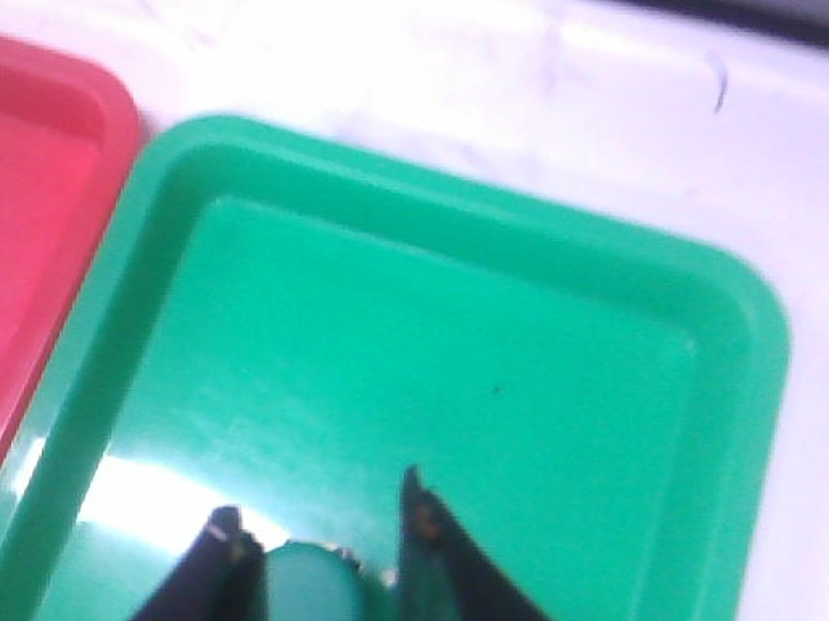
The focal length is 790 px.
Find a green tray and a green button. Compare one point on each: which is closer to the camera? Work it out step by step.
Green tray: pixel (308, 317), depth ≈ 33.2 cm
Green button: pixel (314, 594), depth ≈ 23.2 cm
Comparison: 23.2 < 33.2
Closer: green button
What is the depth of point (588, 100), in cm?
35.4
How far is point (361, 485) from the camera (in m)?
0.312
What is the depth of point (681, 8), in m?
0.363
